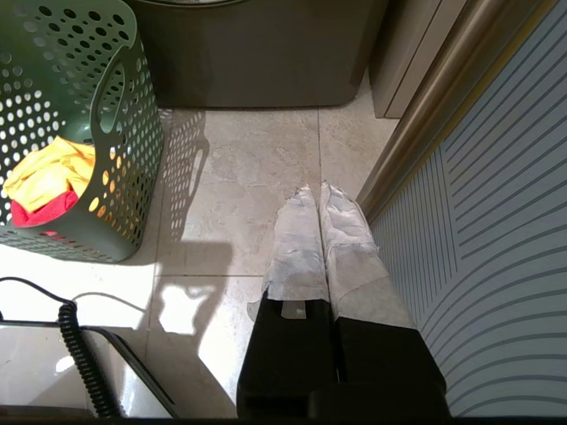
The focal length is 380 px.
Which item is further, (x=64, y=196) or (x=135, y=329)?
(x=135, y=329)

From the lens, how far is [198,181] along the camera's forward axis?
2.575 ft

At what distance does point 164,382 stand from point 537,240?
613mm

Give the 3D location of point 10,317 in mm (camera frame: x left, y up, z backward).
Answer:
(478, -185, -670)

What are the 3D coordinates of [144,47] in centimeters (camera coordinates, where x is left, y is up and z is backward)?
(24.1, 28.9, -66.9)

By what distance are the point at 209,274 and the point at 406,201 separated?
416 millimetres

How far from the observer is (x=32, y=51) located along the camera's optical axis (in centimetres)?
65.2

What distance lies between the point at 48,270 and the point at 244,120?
48.6 centimetres

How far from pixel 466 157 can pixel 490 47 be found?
89 mm

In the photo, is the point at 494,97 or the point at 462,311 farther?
the point at 462,311

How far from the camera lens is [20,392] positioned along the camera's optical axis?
1.446 ft

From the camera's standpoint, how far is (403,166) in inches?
15.39

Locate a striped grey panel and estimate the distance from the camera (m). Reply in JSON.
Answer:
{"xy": [544, 236], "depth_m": 0.222}

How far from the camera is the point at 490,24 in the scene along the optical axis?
0.239 m

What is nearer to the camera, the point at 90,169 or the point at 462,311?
the point at 462,311

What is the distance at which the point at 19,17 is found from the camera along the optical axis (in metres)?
0.600

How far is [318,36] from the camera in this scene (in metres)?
0.651

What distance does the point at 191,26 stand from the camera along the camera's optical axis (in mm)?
622
